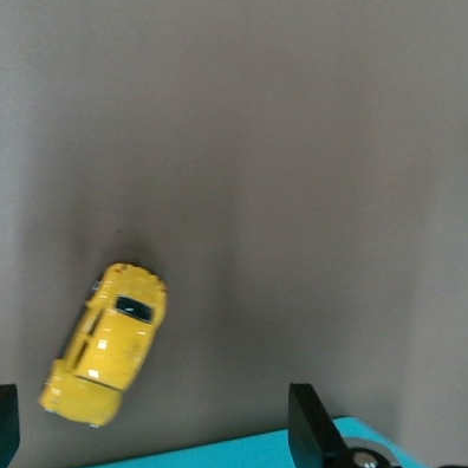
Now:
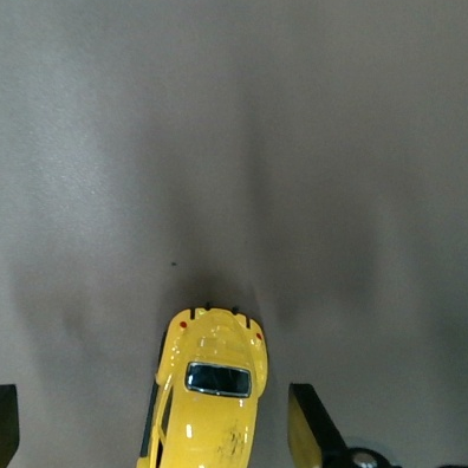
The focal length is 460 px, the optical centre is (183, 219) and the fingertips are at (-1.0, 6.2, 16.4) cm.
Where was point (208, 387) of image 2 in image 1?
[128, 311]
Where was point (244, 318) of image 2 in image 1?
[156, 277]
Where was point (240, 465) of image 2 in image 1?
[135, 365]
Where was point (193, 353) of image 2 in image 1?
[122, 290]
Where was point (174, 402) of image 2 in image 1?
[102, 317]
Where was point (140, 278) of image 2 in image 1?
[94, 234]
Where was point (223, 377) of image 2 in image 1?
[139, 308]
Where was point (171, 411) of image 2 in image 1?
[99, 323]
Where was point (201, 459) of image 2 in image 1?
[112, 356]
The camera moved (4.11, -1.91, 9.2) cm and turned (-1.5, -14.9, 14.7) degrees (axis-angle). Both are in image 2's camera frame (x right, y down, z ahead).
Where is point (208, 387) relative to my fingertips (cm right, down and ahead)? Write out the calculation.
Same point in image 1: (128, 311)
Lens distortion: small
With the camera's turn undone = (128, 311) rotated by (1.5, 14.9, -14.7) degrees = (271, 295)
Disparity in y = 295 - 387 = -92 px
Pixels from centre = 295 - 219 = 76 px
Depth = (focal length * move down - pixels from centre * move ahead) / disparity = (460 * (-1.91) - 76 * 9.2) / (-92) = (-878.6 - 699.2) / (-92) = -1577.8 / (-92) = 17.1 cm
Right of the camera = (x - centre x) * depth / focal length = (208 - 183) * 17.1 / 460 = 0.9 cm
Down from the camera = (y - centre y) * depth / focal length = (387 - 219) * 17.1 / 460 = 6.2 cm
From the fingertips = (right, down, depth) - fingertips = (0.9, 6.2, 17.1) - (-1.0, 6.2, 16.4) = (1.9, 0.0, 0.7) cm
If I closed now, would that point be between the fingertips? maybe
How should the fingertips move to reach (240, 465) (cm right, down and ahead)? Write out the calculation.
Same point in image 1: (135, 365)
Lens distortion: small
With the camera's turn undone = (135, 365) rotated by (1.5, 14.9, -14.7) degrees = (292, 346)
Disparity in y = 346 - 465 = -119 px
Pixels from centre = 346 - 219 = 127 px
Depth = (focal length * move down - pixels from centre * move ahead) / disparity = (460 * (-1.91) - 127 * 9.2) / (-119) = (-878.6 - 1168.4) / (-119) = -2047 / (-119) = 17.2 cm
Right of the camera = (x - centre x) * depth / focal length = (240 - 183) * 17.2 / 460 = 2.1 cm
Down from the camera = (y - centre y) * depth / focal length = (465 - 219) * 17.2 / 460 = 9.2 cm
From the fingertips = (right, down, depth) - fingertips = (2.1, 9.2, 17.2) - (-1.0, 6.2, 16.4) = (3.1, 3.0, 0.8) cm
If I closed now, would that point be between the fingertips? no
